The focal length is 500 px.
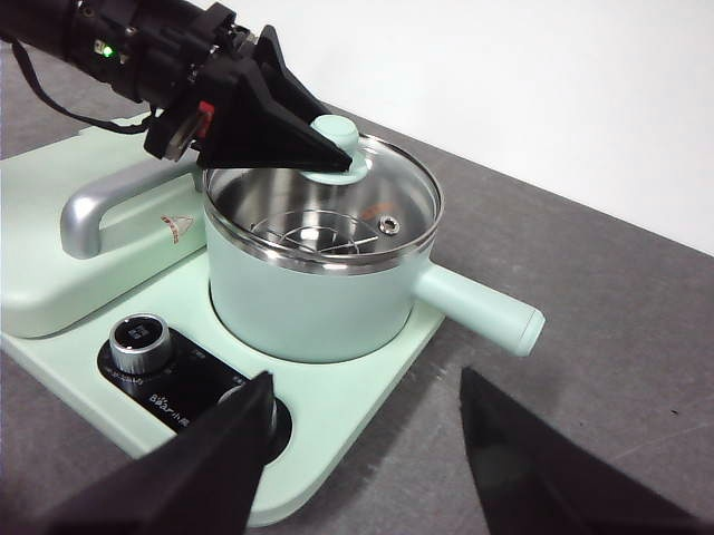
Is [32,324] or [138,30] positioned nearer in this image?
[138,30]

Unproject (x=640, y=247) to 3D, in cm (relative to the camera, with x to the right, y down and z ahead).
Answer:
(32.8, -2.1, 60.3)

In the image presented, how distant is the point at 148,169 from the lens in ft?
1.131

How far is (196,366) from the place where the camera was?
312 millimetres

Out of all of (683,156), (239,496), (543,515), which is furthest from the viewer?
(683,156)

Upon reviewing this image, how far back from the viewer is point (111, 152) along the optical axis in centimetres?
42.5

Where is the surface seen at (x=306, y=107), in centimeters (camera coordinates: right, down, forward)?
(-3.9, -10.2, 32.5)

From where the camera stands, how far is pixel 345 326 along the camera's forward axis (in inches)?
12.25

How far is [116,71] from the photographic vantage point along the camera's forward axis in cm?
26.7

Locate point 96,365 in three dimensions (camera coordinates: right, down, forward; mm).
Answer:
(-162, 60, 303)

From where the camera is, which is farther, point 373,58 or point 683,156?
point 373,58

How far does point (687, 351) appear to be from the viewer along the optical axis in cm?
47.7

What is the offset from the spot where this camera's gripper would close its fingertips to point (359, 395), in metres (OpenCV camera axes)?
(-0.005, 0.052, 0.195)

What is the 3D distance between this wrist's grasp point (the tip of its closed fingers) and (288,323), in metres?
0.190

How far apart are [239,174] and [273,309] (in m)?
0.101

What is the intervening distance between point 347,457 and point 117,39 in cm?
28.4

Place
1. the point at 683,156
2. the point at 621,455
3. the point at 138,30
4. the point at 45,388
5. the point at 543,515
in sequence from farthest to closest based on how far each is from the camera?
the point at 683,156, the point at 621,455, the point at 45,388, the point at 138,30, the point at 543,515

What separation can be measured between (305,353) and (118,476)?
0.812ft

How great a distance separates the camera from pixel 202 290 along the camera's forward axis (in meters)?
0.366

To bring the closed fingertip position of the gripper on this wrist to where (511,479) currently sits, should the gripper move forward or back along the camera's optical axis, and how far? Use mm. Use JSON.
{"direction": "back", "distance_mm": 34}

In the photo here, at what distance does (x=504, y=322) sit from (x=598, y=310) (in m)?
0.252

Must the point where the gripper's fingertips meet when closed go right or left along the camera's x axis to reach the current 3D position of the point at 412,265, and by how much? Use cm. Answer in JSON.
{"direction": "right", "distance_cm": 2.7}

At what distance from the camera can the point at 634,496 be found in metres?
0.071

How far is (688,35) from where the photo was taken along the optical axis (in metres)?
0.533

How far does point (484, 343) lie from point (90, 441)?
30.8 centimetres

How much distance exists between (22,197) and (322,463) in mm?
286

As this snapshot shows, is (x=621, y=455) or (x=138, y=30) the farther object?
(x=621, y=455)
